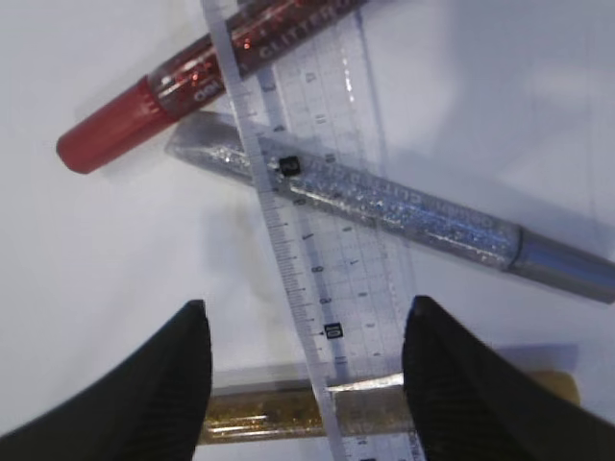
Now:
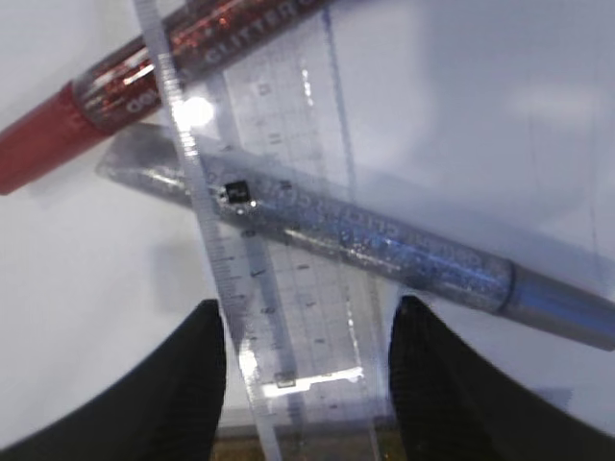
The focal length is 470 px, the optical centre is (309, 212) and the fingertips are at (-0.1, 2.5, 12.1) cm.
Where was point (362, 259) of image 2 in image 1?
[390, 223]
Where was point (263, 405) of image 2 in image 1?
[314, 355]
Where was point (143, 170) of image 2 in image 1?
[205, 148]
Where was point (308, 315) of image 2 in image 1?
[352, 271]
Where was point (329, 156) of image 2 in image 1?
[364, 135]
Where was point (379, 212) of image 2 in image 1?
[405, 183]
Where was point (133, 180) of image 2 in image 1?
[196, 157]
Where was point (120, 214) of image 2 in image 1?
[180, 190]
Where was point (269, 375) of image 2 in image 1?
[319, 326]
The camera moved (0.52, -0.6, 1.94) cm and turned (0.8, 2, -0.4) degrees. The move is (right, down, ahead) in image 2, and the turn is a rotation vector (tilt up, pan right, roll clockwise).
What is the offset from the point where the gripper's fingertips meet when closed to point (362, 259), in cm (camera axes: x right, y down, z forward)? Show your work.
In image 1: (390, 223)
Lens distortion: small
Without the rotation = (390, 223) rotated by (-0.8, -2, 0.4) degrees = (373, 230)
Shift in y = 230 - 259 = -29 px
Pixels from centre = 230 - 212 = 18 px
Depth = (focal length * move down - pixels from centre * move ahead) / shift = (470 * (-0.6) - 18 * 1.94) / (-29) = (-282 - 34.92) / (-29) = -316.92 / (-29) = 10.9 cm
Right of the camera = (x - centre x) * depth / focal length = (362 - 309) * 10.9 / 470 = 1.2 cm
Down from the camera = (y - centre y) * depth / focal length = (259 - 212) * 10.9 / 470 = 1.1 cm
From the fingertips = (right, down, depth) - fingertips = (1.2, 1.1, 10.9) - (-0.1, 2.5, 12.1) = (1.3, -1.4, -1.2) cm
Between the fingers? no
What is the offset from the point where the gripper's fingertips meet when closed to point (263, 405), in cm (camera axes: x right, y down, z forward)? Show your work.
In image 1: (314, 355)
Lens distortion: small
Without the rotation = (314, 355) rotated by (-0.8, -2, 0.4) degrees = (297, 362)
Shift in y = 362 - 405 = -43 px
Pixels from centre = 362 - 212 = 150 px
Depth = (focal length * move down - pixels from centre * move ahead) / shift = (470 * (-0.6) - 150 * 1.94) / (-43) = (-282 - 291) / (-43) = -573 / (-43) = 13.3 cm
Right of the camera = (x - centre x) * depth / focal length = (263 - 309) * 13.3 / 470 = -1.3 cm
Down from the camera = (y - centre y) * depth / focal length = (405 - 212) * 13.3 / 470 = 5.5 cm
From the fingertips = (right, down, depth) - fingertips = (-1.3, 5.5, 13.3) - (-0.1, 2.5, 12.1) = (-1.2, 3.0, 1.2) cm
Between the fingers? no
